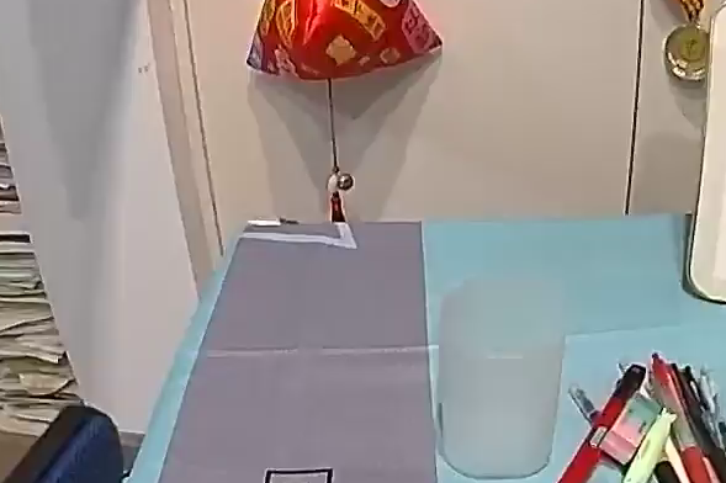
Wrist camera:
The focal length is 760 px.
**How big is the frosted plastic cup along its longest side?**
Approximately 4.7 inches.

**I want to know how far the red ornament seen at x=337, y=12 is from the camera.**
Roughly 27.1 inches.

**I need the width of the frosted plastic cup.**
2.6 inches wide.

**please estimate depth for the frosted plastic cup**
The depth is 17.1 inches.

